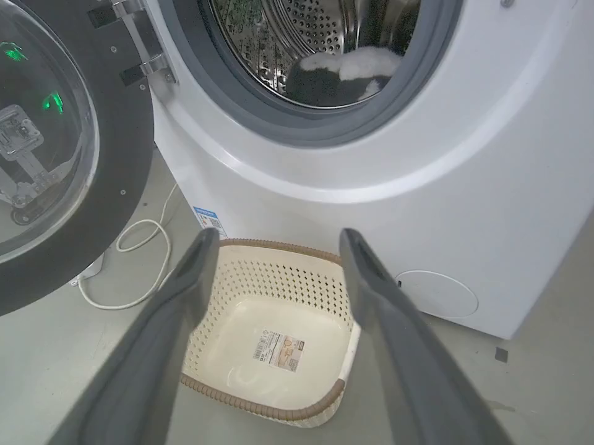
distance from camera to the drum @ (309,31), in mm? 602 mm.
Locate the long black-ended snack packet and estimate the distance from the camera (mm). I can't spot any long black-ended snack packet.
